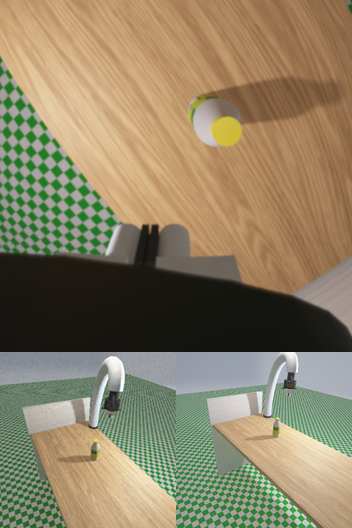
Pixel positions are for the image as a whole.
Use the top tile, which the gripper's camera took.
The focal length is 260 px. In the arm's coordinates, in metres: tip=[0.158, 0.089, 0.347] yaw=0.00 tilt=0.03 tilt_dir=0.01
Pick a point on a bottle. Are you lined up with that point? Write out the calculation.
Bottle: at (220, 125)
Going straight down, the gripper lands at: (165, 114)
Error right in the picture ≈ 0.057 m
Error up in the picture ≈ 0.010 m (measured parallel to the ground, though from here the point appears below the landing spot)
Picture right, in the arm's axes = (cos(yaw), sin(yaw)) = (cos(0.00), sin(0.00)) = (1.000, 0.000)
Picture up, in the arm's axes = (-sin(yaw), cos(yaw)) = (0.000, 1.000)
Move = error right · picture right + error up · picture up = 0.057 · (1.000, 0.000) + 0.010 · (0.000, 1.000) = (0.057, 0.010) m
Goal = tip + move = (0.158, 0.089) + (0.057, 0.010) = (0.215, 0.099) m
Distance to move = √(0.057² + 0.010²) = 0.058 m
Lined up (within 0.02 m)? 0.058 ≥ 0.02, so no
